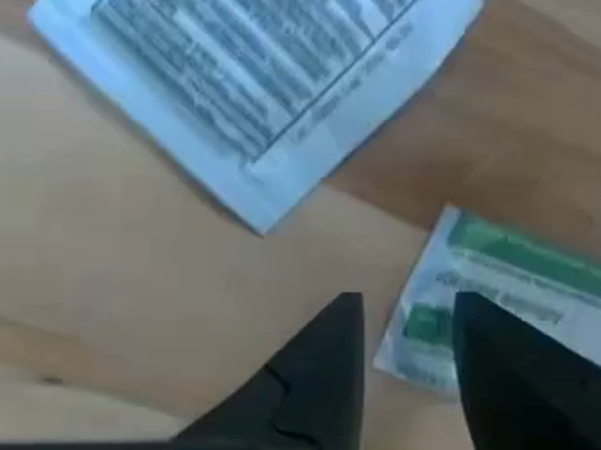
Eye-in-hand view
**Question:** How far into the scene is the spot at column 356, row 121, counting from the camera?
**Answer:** 108 millimetres or so.

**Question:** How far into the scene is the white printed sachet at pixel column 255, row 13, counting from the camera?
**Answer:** 103 millimetres or so.

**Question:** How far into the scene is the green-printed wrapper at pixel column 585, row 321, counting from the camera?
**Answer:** 121 millimetres or so.

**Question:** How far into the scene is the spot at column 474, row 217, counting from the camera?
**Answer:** 115 millimetres or so.

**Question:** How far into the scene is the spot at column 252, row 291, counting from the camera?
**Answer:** 118 millimetres or so.

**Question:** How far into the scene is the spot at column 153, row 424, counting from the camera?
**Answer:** 124 millimetres or so.

